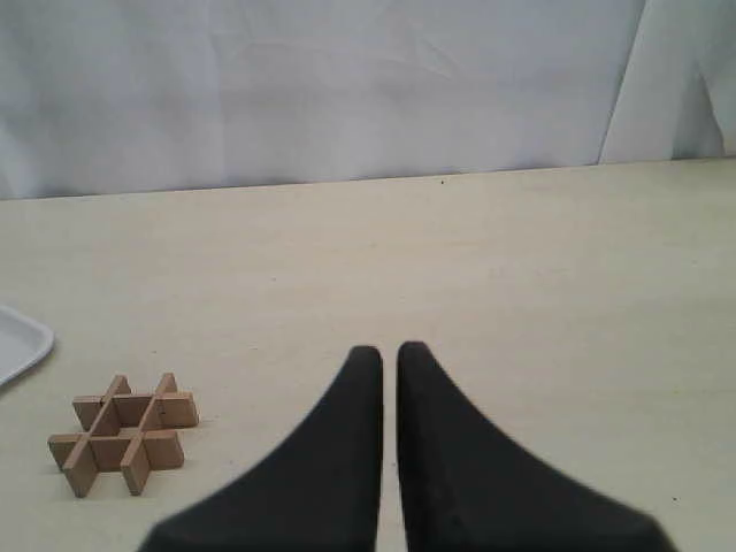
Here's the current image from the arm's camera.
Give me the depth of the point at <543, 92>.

26.3 inches

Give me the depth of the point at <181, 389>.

15.8 inches

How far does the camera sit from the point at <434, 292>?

19.4 inches

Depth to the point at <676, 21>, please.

24.9 inches

